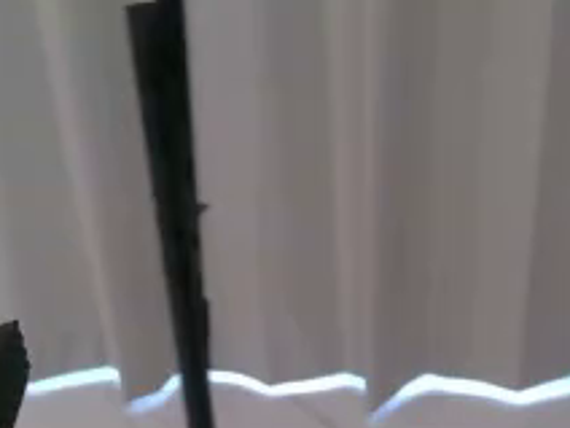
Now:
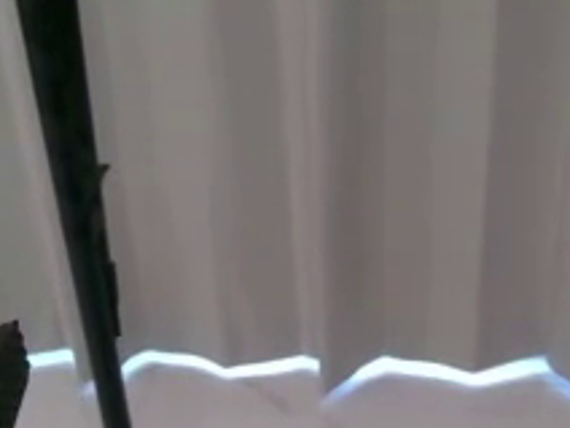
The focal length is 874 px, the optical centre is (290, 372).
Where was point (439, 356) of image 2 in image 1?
[483, 374]
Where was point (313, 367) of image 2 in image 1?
[358, 385]
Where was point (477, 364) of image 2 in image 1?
[521, 382]
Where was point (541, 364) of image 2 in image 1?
out of view
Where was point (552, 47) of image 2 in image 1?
out of view
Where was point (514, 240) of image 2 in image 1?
[561, 260]
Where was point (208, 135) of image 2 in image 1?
[258, 157]
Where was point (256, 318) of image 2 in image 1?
[300, 336]
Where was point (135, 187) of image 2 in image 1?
hidden
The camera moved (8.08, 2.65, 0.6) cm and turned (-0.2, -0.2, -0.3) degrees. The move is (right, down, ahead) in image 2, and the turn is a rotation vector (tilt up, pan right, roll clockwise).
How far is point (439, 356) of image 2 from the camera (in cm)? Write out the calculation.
Match in image 1: (483, 374)
Lens distortion: small
With the camera's turn undone = (483, 374) rotated by (0.2, 0.2, 0.3) degrees = (486, 372)
Shift in x = 486 − 439 = 47 px
Pixels from centre = 486 − 290 = 196 px
Depth = (focal length × move right − pixels from centre × move ahead) / shift = (874 × 8.08 − 196 × 0.6) / 47 = (7061.92 − 117.6) / 47 = 6944.32 / 47 = 147.8 cm
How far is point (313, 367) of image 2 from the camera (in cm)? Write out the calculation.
Match in image 1: (358, 385)
Lens distortion: small
With the camera's turn undone = (358, 385) rotated by (0.2, 0.2, 0.3) degrees = (361, 382)
Shift in x = 361 − 313 = 48 px
Pixels from centre = 361 − 290 = 71 px
Depth = (focal length × move right − pixels from centre × move ahead) / shift = (874 × 8.08 − 71 × 0.6) / 48 = (7061.92 − 42.6) / 48 = 7019.32 / 48 = 146.2 cm
